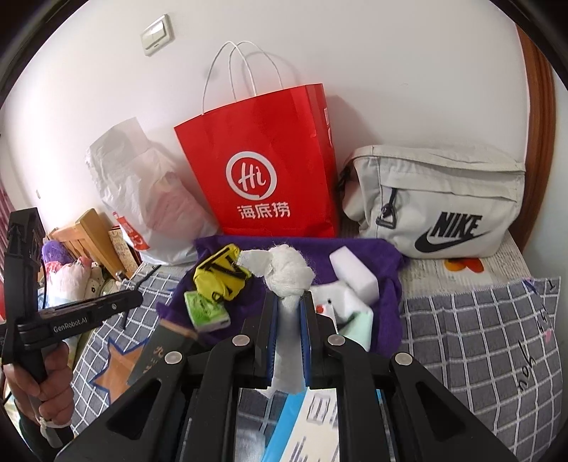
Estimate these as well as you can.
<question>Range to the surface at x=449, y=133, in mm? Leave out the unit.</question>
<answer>295</answer>
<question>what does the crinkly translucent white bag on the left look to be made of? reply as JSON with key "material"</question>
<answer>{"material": "plastic"}</answer>
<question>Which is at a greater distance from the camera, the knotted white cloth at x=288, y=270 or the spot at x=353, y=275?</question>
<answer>spot at x=353, y=275</answer>
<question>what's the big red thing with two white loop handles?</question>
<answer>a shopping bag</answer>
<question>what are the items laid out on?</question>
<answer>They're on a bed with a grey patterned cover.</answer>
